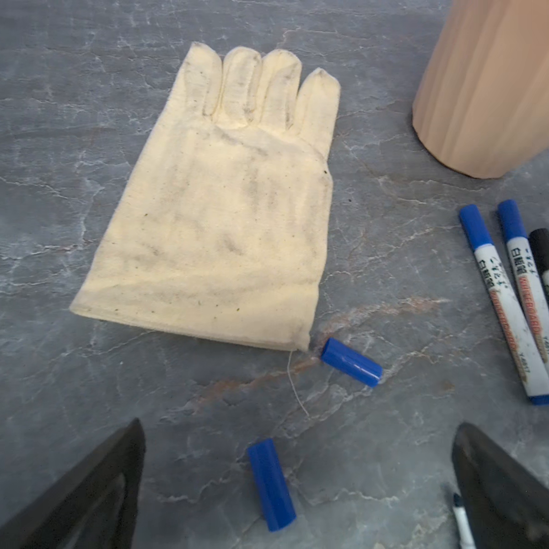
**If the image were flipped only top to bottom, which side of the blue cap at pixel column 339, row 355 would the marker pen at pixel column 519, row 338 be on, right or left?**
right

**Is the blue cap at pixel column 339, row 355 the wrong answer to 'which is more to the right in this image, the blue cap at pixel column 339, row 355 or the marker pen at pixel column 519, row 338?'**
yes

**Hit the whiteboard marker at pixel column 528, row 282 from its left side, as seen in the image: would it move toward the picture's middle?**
no

